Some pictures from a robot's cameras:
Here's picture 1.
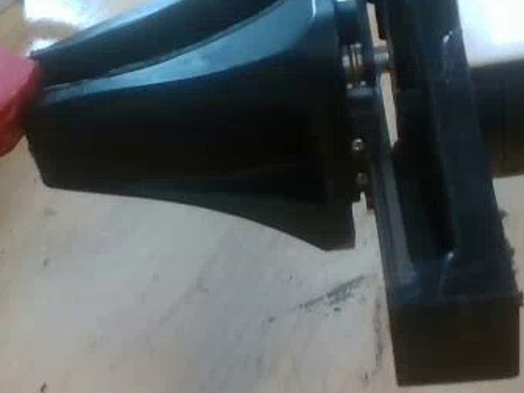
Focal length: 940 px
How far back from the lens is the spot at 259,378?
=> About 340 millimetres.
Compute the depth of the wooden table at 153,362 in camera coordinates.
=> Around 337 millimetres.
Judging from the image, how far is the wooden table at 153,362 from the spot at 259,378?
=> The distance is about 39 millimetres.
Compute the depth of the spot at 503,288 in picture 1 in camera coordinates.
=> Somewhere near 146 millimetres.
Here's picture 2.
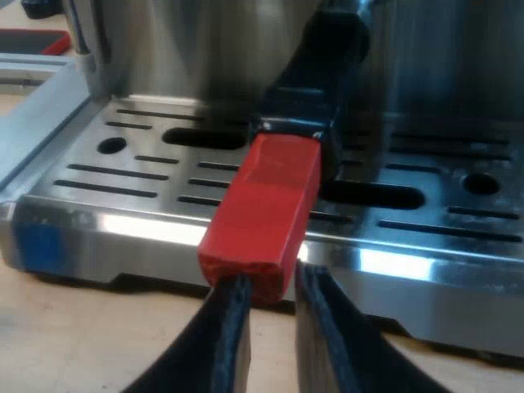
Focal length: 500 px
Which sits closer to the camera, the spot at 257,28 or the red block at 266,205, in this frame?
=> The red block at 266,205 is nearer the lens.
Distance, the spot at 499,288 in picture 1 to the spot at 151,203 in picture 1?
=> My estimate is 260 millimetres.
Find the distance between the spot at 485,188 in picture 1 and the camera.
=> Around 156 millimetres.
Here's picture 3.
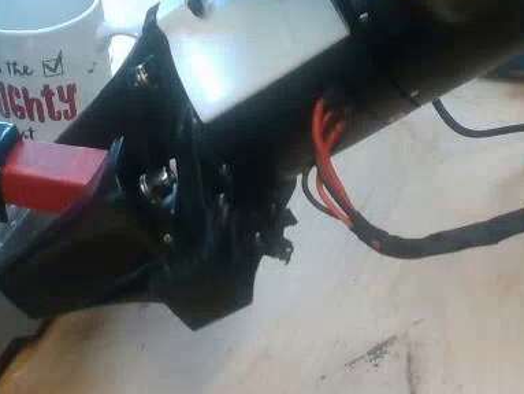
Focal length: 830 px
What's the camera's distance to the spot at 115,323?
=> 422 millimetres, roughly.
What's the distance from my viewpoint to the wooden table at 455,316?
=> 428 millimetres from the camera.
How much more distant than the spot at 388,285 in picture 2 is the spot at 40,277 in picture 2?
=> It's 86 millimetres deeper.
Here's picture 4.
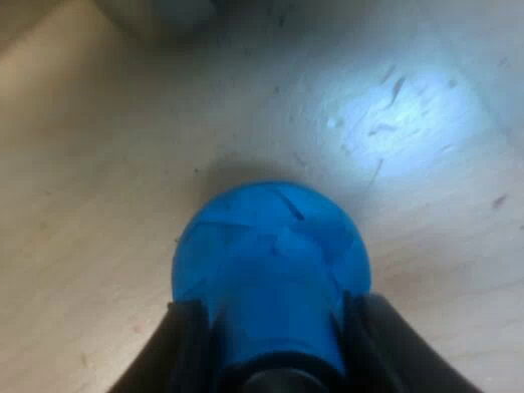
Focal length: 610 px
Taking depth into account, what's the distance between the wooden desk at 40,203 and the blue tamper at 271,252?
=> Straight line: 90 millimetres.
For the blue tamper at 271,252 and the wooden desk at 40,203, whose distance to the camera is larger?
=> The wooden desk sits farther back.
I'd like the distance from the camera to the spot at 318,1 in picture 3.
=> I'd say 231 millimetres.
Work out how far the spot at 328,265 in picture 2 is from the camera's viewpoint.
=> Around 243 millimetres.
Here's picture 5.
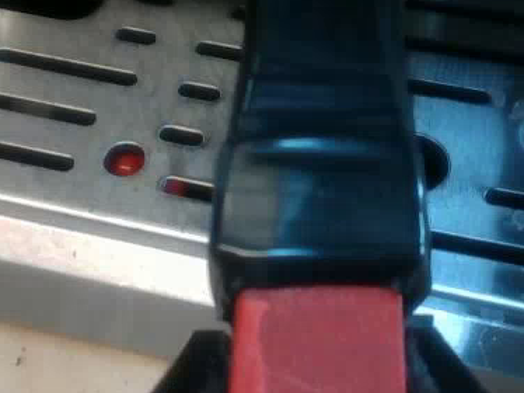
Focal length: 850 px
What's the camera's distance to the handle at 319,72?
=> About 123 millimetres.
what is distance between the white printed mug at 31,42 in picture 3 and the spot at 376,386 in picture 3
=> It's about 262 millimetres.
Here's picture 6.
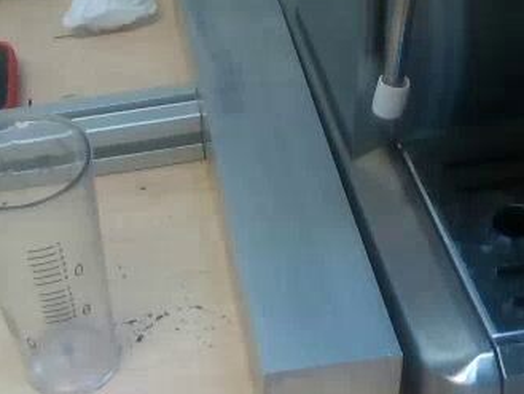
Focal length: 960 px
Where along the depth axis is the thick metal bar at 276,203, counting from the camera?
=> Depth: 408 millimetres.
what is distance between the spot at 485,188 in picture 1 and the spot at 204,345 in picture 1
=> Approximately 206 millimetres.
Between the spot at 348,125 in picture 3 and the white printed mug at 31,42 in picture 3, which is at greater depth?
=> The white printed mug at 31,42 in picture 3.
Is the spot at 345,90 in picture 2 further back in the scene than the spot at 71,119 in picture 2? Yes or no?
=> no
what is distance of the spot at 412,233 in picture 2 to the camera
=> About 245 millimetres from the camera.
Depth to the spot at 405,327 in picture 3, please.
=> That's 422 millimetres.
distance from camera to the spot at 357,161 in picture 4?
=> 181 millimetres from the camera.
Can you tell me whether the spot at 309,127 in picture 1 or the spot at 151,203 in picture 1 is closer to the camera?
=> The spot at 309,127 in picture 1.
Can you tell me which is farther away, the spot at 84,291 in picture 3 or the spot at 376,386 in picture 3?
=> The spot at 376,386 in picture 3.
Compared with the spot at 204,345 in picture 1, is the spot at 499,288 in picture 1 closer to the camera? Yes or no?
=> yes
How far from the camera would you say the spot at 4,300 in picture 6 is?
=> The spot at 4,300 in picture 6 sits about 356 millimetres away.
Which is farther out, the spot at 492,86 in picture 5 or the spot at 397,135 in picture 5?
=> The spot at 492,86 in picture 5 is further away.
